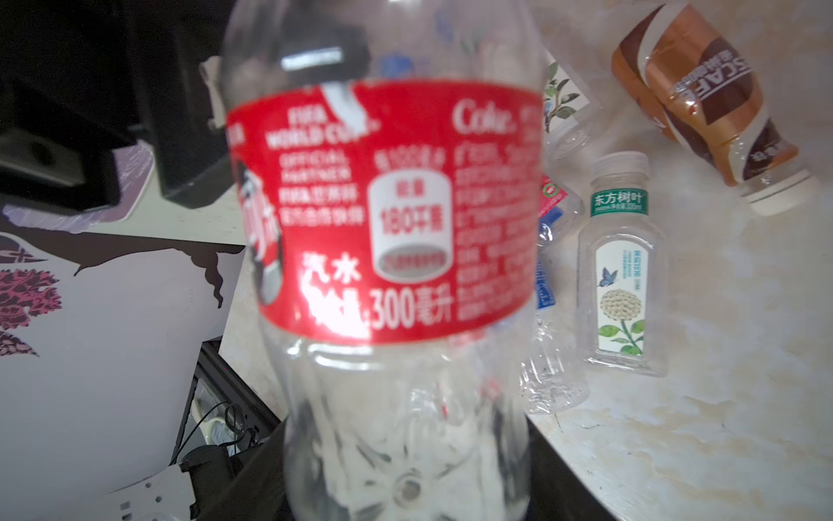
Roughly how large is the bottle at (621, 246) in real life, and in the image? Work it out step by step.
Actual size ≈ 16.0 cm
Endpoints: (621, 368), (622, 152)
Size in pixels = √((622 - 621)² + (368 - 152)²) = 216 px
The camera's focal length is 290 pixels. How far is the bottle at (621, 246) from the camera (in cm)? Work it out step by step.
Distance from the camera = focal length × actual size / size in pixels = 290 × 16.0 / 216 = 21.5 cm
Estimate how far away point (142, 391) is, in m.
0.575
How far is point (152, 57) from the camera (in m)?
0.093
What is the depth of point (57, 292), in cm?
45.2
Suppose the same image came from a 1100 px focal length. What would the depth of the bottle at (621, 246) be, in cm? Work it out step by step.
Distance from the camera = focal length × actual size / size in pixels = 1100 × 16.0 / 216 = 81.5 cm
